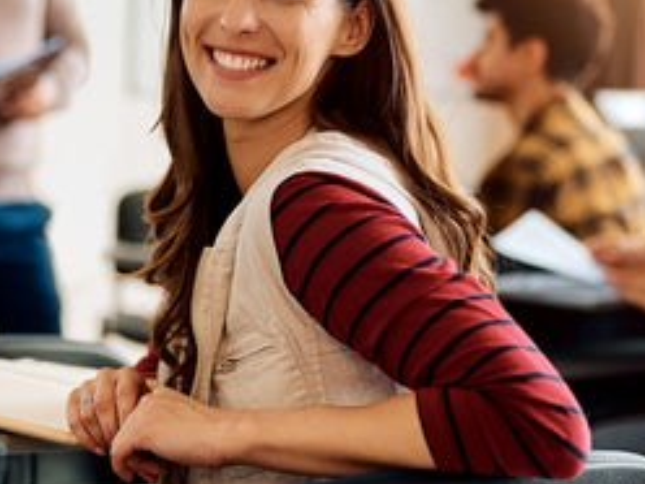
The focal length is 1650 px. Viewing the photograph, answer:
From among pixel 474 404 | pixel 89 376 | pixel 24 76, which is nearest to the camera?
pixel 474 404

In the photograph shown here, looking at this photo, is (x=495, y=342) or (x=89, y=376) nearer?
(x=495, y=342)

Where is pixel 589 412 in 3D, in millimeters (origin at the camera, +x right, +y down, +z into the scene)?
(548, 352, 3512)

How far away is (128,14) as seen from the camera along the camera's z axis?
22.3ft

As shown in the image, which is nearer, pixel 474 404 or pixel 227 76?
pixel 474 404

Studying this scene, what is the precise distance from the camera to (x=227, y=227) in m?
1.69

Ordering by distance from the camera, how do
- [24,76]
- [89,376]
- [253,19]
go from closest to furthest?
[253,19], [89,376], [24,76]

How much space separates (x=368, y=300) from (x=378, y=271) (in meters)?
0.03

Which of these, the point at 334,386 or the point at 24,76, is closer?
the point at 334,386

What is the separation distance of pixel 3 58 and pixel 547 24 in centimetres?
129

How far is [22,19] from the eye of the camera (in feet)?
12.8

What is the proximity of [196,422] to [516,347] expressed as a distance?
31cm

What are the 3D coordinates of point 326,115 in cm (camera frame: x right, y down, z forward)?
(0, -14, 184)

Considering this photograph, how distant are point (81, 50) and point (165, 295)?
2145 mm

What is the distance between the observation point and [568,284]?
3.56 metres

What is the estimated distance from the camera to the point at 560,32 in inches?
157

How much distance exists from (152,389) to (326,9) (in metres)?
0.45

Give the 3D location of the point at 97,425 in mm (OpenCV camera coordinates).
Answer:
(-241, 197, 1761)

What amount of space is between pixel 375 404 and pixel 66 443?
47 cm

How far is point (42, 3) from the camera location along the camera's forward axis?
157 inches

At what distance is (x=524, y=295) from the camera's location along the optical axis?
3464mm

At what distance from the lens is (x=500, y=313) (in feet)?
5.02

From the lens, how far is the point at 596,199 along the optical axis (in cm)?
390
